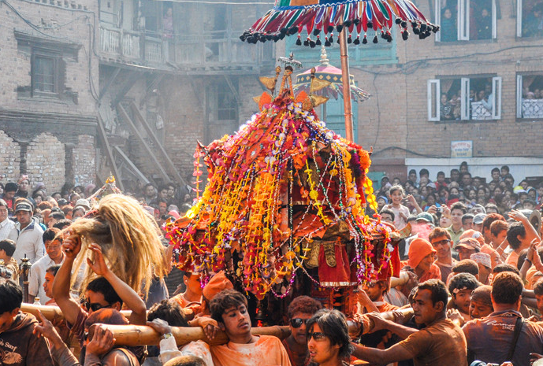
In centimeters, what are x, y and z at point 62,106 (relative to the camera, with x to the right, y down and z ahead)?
(-681, -249, 2605)

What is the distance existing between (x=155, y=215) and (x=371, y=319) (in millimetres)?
13587

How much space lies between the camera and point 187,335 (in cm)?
481

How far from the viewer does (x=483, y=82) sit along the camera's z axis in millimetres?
26700

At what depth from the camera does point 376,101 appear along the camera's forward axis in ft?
91.3

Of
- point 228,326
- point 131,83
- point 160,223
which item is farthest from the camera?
point 131,83

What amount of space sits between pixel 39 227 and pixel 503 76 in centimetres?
1940

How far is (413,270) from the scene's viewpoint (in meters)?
7.98

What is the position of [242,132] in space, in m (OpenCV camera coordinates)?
(-0.24, -0.41, 6.54)

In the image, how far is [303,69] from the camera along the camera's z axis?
2781 centimetres

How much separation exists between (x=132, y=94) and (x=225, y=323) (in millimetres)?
25821

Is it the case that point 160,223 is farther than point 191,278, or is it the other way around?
point 160,223

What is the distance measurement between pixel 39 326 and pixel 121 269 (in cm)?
103

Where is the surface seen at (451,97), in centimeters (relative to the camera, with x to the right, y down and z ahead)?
(608, -287, 2690)

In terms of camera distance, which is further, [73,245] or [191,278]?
[191,278]

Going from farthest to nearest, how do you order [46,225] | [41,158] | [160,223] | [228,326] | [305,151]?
[41,158] > [160,223] > [46,225] > [305,151] > [228,326]

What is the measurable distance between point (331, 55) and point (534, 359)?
23.2 m

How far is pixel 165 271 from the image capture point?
595cm

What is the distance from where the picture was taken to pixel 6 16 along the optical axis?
78.5ft

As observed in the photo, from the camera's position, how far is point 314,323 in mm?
4644

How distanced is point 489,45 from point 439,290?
2256cm

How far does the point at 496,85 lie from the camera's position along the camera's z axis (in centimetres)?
2647

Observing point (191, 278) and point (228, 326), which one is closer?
point (228, 326)
